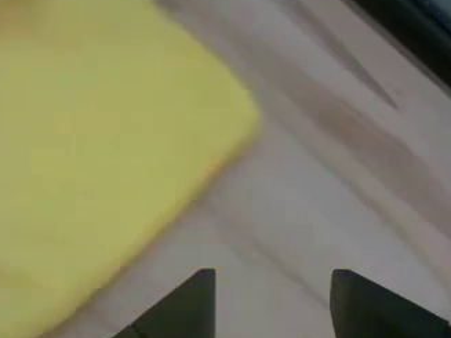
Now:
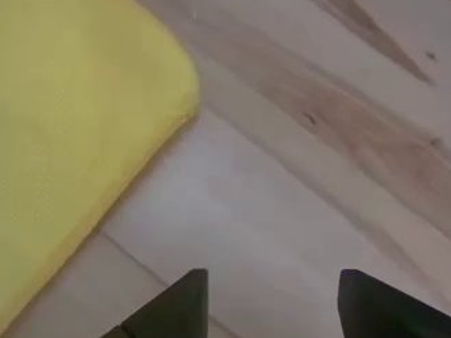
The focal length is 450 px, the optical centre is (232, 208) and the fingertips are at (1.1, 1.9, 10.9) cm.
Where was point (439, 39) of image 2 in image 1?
[402, 82]
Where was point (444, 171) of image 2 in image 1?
[412, 165]
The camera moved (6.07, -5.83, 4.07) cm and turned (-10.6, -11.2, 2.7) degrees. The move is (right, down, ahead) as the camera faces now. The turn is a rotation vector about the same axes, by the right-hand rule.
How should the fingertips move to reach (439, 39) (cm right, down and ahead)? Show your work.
Match in image 1: (402, 82)
Lens distortion: small
Without the rotation = (402, 82) rotated by (10.6, 11.2, -2.7) degrees = (522, -46)
Disparity in y = -46 - 39 = -85 px
Pixels from centre = -46 - 208 = -254 px
Depth = (focal length * move down - pixels from centre * move ahead) / disparity = (450 * (-5.83) - (-254) * 4.07) / (-85) = (-2623.5 - (-1033.78)) / (-85) = -1589.72 / (-85) = 18.7 cm
Right of the camera = (x - centre x) * depth / focal length = (439 - 232) * 18.7 / 450 = 8.6 cm
Down from the camera = (y - centre y) * depth / focal length = (39 - 208) * 18.7 / 450 = -7.0 cm
Offset = (right, down, depth) - fingertips = (8.6, -7.0, 18.7) - (1.1, 1.9, 10.9) = (7.5, -8.9, 7.8) cm
Between the fingers? no
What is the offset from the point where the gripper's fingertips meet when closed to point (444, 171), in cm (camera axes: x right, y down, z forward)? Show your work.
Match in image 1: (412, 165)
Lens distortion: small
Without the rotation = (412, 165) rotated by (10.6, 11.2, -2.7) degrees = (530, 56)
Disparity in y = 56 - 171 = -115 px
Pixels from centre = 56 - 208 = -152 px
Depth = (focal length * move down - pixels from centre * move ahead) / disparity = (450 * (-5.83) - (-152) * 4.07) / (-115) = (-2623.5 - (-618.64)) / (-115) = -2004.86 / (-115) = 17.4 cm
Right of the camera = (x - centre x) * depth / focal length = (444 - 232) * 17.4 / 450 = 8.2 cm
Down from the camera = (y - centre y) * depth / focal length = (171 - 208) * 17.4 / 450 = -1.4 cm
Offset = (right, down, depth) - fingertips = (8.2, -1.4, 17.4) - (1.1, 1.9, 10.9) = (7.1, -3.3, 6.5) cm
Between the fingers? no
